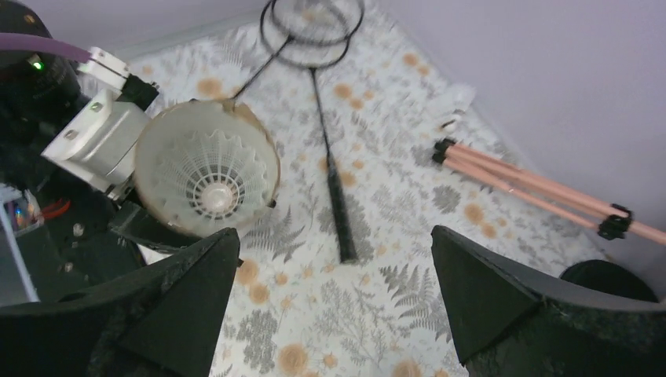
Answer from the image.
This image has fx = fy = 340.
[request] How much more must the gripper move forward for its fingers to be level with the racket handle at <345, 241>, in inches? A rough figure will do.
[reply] 8 in
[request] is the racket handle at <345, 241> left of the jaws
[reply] no
